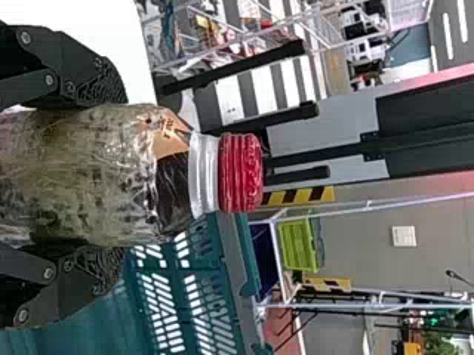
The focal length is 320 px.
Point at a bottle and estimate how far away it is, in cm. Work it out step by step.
Location: (99, 173)
Endpoints: (118, 105), (118, 246)
Size in the image = 246 − 105 = 141 px
Real size ≈ 6.5 cm
Distance from the camera = focal length × real size ÷ size in the image = 320 × 6.5 ÷ 141 = 14.8 cm
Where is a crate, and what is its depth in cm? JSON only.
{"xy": [181, 296], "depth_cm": 51.2}
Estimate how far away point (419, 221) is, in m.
1.905
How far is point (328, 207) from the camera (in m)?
2.150
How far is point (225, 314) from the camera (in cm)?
48.4
